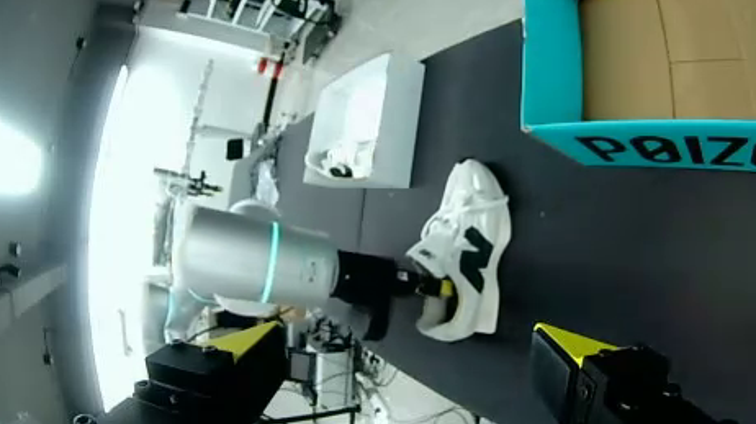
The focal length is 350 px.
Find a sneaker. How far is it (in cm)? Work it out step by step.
Location: (460, 248)
Endpoints: (444, 339), (472, 161)
Apparent span = sqrt((472 - 444)**2 + (339 - 161)**2) = 180 px
True span ~ 27.7 cm
Depth = focal length * true span / apparent span = 350 * 27.7 / 180 = 53.9 cm
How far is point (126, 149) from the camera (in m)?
3.511
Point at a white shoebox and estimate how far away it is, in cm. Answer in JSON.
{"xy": [369, 108], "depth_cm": 89.4}
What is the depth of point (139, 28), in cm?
342.9
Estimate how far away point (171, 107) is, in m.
3.937
